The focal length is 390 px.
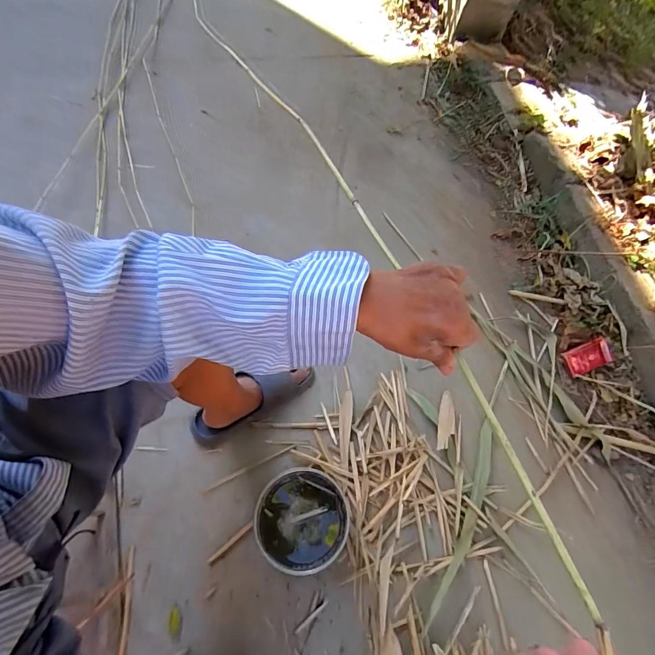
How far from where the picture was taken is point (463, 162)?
3.930ft

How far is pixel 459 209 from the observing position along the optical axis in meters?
1.117

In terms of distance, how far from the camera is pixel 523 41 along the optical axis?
5.101ft

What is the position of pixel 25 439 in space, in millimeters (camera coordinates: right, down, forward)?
(-301, 111, 393)

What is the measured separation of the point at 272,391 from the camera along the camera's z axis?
847 millimetres

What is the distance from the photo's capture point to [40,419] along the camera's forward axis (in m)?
0.398

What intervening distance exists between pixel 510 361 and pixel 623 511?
1.143ft

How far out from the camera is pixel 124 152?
119.0 centimetres

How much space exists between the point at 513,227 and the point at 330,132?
67.4cm

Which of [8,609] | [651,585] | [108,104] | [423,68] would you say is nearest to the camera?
[8,609]

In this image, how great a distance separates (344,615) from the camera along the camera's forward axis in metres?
0.673

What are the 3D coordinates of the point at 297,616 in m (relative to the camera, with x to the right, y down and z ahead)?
(-0.051, 0.495, 0.675)

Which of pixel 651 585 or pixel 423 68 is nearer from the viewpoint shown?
pixel 651 585

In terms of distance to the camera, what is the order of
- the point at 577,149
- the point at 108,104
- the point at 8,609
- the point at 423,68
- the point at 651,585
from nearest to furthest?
the point at 8,609
the point at 651,585
the point at 577,149
the point at 108,104
the point at 423,68

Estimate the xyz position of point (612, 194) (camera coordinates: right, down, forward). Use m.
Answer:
(0.727, -0.340, 1.008)

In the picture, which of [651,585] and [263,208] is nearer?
[651,585]

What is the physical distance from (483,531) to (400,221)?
78.2cm

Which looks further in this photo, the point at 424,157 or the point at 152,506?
the point at 424,157

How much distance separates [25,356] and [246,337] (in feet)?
0.595

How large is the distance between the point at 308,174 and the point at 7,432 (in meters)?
1.013

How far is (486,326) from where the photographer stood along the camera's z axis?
3.101 feet

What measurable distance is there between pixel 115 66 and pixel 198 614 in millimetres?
1706

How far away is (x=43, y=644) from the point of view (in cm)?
39.3
